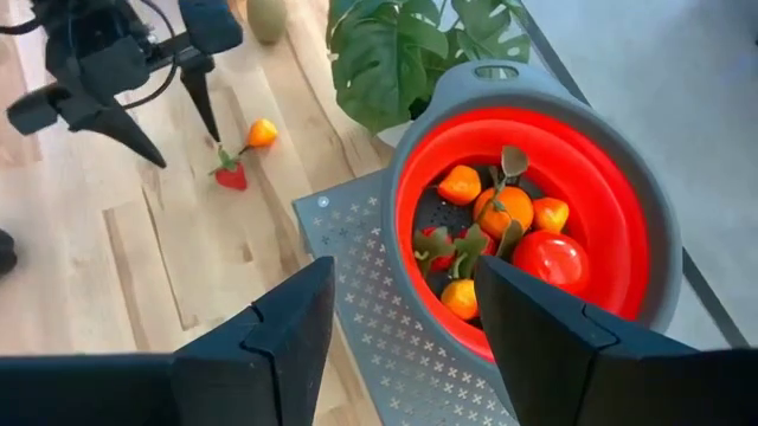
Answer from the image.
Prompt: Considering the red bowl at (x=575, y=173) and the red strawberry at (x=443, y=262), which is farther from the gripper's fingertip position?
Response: The red bowl.

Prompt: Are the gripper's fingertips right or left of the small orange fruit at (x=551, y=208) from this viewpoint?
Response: Left.

